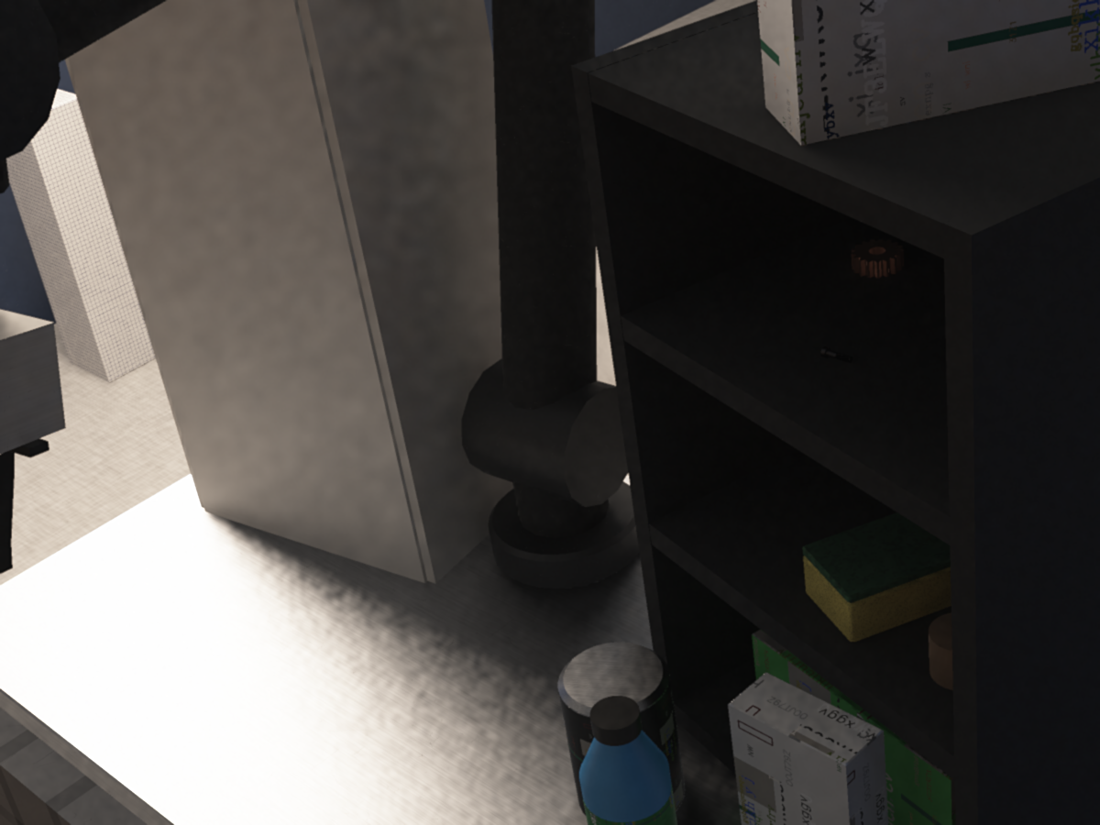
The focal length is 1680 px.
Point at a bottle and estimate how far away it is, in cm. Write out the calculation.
Position in the image: (624, 770)
Edges: (581, 769), (666, 757)
Size in the image = √((666 − 581)² + (769 − 757)²) = 86 px
Physical size ≈ 5.2 cm
Depth = focal length × physical size / size in the image = 1680 × 5.2 / 86 = 101.6 cm
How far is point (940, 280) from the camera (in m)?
1.025
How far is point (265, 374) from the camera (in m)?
1.381
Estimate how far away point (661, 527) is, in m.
1.120
